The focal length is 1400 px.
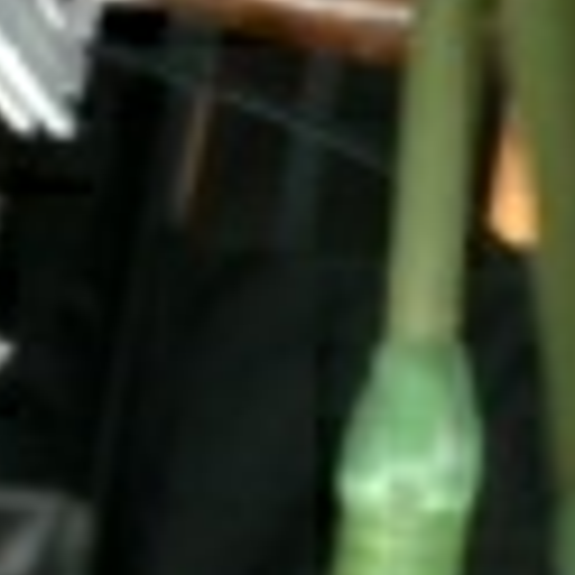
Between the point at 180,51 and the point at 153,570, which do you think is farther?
the point at 180,51

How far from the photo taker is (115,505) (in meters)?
1.120

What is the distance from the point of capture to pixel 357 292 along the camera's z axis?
3.780 ft

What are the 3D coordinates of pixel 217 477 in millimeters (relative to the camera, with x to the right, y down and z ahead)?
(-55, 150, 1102)

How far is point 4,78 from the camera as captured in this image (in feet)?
1.788

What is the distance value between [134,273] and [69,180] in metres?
0.090

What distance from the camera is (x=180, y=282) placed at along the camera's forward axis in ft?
3.948

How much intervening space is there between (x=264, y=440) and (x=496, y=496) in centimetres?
18.8

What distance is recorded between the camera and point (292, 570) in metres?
1.046

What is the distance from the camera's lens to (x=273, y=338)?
1152mm

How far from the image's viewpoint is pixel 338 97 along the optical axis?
2.056 meters

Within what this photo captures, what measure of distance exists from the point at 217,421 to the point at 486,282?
0.244m

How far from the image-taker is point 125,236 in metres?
1.167

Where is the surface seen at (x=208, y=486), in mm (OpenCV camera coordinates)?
(-63, 158, 1101)

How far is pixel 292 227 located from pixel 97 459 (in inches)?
32.03

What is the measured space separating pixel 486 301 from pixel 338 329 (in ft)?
0.400

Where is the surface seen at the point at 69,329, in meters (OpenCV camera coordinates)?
(-0.168, 0.033, 1.090)

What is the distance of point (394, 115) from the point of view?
204.4cm

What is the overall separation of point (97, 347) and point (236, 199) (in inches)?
34.96
